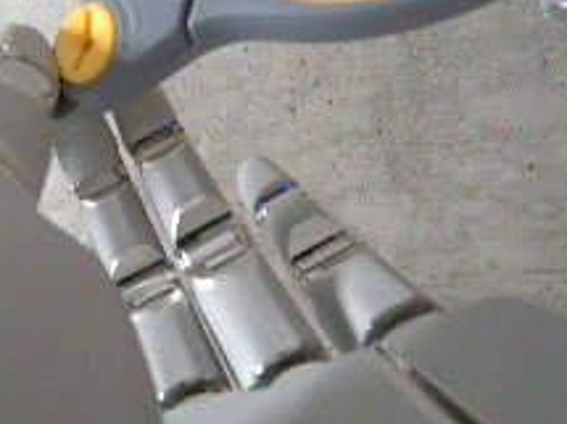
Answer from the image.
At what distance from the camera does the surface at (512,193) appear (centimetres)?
Close to 81.2 cm.
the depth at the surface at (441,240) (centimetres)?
Approximately 83.7 cm.
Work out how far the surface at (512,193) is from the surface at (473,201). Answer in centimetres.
approx 4.1 cm
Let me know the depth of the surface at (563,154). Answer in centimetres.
79.4 cm.
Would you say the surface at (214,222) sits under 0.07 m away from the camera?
nope
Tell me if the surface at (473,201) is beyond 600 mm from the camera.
yep
